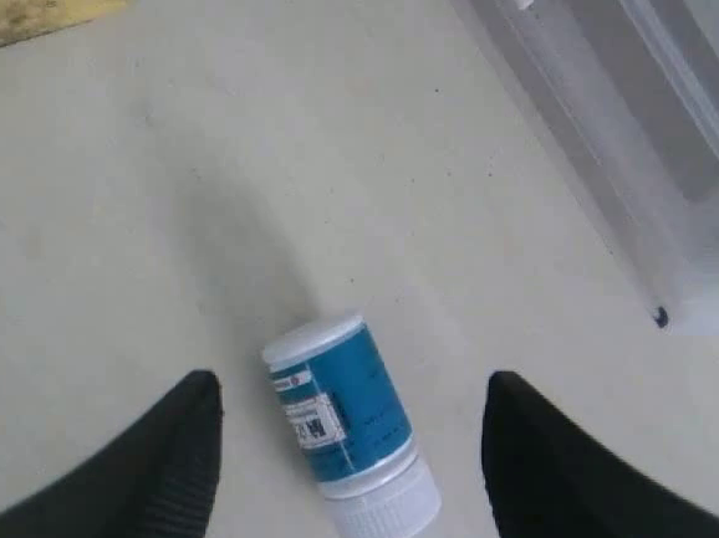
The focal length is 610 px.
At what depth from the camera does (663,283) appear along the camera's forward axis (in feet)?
0.941

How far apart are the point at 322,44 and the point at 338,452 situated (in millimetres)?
159

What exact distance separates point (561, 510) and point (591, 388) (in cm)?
20.7

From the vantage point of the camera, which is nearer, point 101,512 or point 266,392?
point 101,512

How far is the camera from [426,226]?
254mm

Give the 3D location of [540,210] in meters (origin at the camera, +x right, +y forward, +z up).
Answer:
(0.082, 0.277, 0.026)

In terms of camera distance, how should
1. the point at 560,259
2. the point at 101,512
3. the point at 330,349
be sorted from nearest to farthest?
the point at 101,512
the point at 330,349
the point at 560,259

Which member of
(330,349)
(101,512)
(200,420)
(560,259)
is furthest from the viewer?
(560,259)

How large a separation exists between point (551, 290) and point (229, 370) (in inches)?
5.67

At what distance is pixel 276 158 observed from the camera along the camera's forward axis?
234mm

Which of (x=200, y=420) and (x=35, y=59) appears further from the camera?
(x=35, y=59)

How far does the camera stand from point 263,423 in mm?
218

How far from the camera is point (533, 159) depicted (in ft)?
0.915

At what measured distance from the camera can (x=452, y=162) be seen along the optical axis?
0.263 m

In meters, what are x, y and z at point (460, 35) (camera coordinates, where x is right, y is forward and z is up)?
(0.046, 0.275, 0.106)

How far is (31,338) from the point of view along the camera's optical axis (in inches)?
7.75

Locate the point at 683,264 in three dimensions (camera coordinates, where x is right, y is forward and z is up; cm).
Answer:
(14.4, 27.4, 0.2)

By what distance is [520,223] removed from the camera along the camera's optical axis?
0.271 meters

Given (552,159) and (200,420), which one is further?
(552,159)

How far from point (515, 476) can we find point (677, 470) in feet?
0.738

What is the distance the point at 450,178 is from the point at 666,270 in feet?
0.361

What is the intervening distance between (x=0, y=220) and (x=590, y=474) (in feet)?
0.626

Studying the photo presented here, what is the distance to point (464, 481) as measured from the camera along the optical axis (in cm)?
24.3
